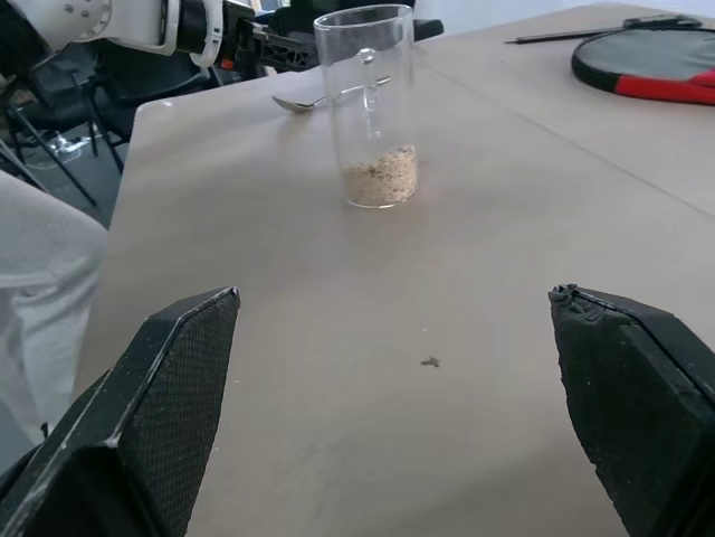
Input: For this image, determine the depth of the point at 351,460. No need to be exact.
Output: 0.17 metres
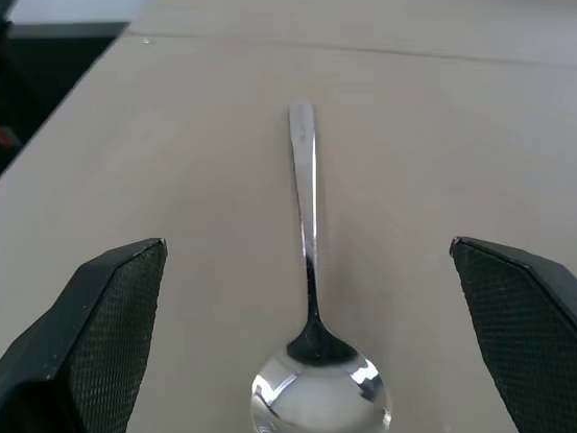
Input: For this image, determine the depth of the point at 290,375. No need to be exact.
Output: 0.12 metres
